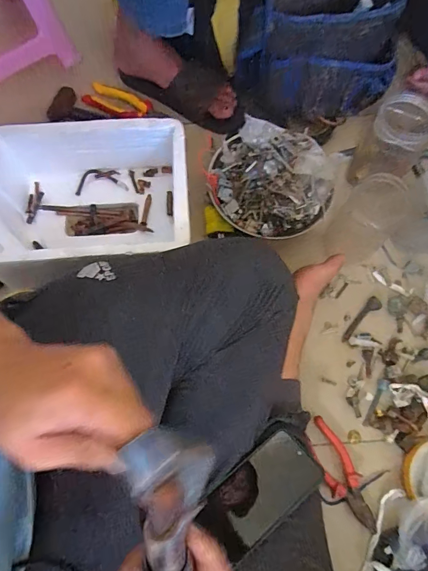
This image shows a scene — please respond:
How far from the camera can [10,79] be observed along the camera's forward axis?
0.746m

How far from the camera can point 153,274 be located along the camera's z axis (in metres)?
0.454

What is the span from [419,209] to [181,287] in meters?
0.401

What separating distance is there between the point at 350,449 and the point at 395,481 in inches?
2.78

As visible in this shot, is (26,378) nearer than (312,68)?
Yes

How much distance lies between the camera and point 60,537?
1.234 ft

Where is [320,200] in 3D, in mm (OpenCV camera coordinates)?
(174, -140, 618)

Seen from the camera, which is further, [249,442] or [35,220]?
[35,220]

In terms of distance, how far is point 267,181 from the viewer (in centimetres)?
59.0

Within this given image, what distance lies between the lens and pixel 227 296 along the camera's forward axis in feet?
1.433

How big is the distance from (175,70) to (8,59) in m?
0.308

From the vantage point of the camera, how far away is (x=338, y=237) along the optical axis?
61.9cm

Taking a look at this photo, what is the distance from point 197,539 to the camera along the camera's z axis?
0.252 metres

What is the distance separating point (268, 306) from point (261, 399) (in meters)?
0.125

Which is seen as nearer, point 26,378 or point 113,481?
point 26,378

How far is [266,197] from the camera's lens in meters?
0.601

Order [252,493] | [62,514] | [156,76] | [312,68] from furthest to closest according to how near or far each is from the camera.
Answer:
[156,76], [312,68], [252,493], [62,514]

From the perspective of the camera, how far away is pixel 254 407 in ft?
1.561

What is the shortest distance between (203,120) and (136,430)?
0.684 meters

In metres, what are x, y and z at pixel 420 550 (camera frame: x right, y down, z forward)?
(0.250, 0.321, 0.464)

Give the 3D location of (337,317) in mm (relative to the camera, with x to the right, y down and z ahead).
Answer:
(203, 52, 623)

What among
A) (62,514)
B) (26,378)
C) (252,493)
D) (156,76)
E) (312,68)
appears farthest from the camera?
(156,76)

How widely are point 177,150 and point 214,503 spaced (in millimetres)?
490
